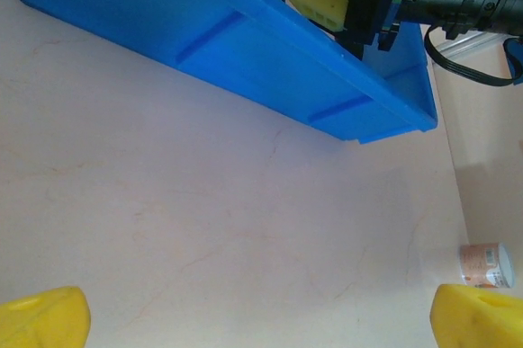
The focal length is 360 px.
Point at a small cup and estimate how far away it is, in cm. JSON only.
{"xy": [484, 264], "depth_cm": 57.4}
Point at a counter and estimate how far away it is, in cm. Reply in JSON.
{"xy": [235, 254], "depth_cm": 25.4}
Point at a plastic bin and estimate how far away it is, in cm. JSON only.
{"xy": [235, 43], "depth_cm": 21.9}
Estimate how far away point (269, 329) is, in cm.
26.1
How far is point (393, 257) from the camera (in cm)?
43.1
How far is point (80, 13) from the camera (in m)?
0.193
